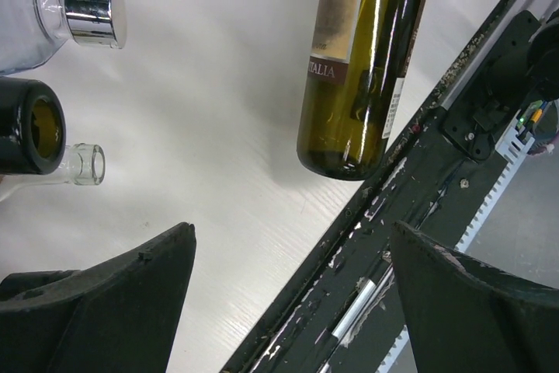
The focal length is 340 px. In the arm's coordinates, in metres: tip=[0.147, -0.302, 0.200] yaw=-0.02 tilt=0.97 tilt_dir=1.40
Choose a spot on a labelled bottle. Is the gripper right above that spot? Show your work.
Labelled bottle: pixel (12, 114)
Going straight down, the gripper lands at: (251, 219)
Offset right in the image ≈ -0.088 m
Offset up in the image ≈ 0.035 m
Image right, in the arm's axes = (cos(yaw), sin(yaw)) = (cos(-0.02), sin(-0.02)) = (1.000, -0.020)
Image up, in the arm's axes = (-sin(yaw), cos(yaw)) = (0.020, 1.000)
Move = offset right · image right + offset up · image up = -0.088 · (1.000, -0.020) + 0.035 · (0.020, 1.000) = (-0.087, 0.037) m
New position = tip + move = (0.147, -0.302) + (-0.087, 0.037) = (0.060, -0.265) m
Length of the move = √((-0.087)² + 0.037²) = 0.095 m
Lined up (within 0.02 m)? 0.095 ≥ 0.02, so no
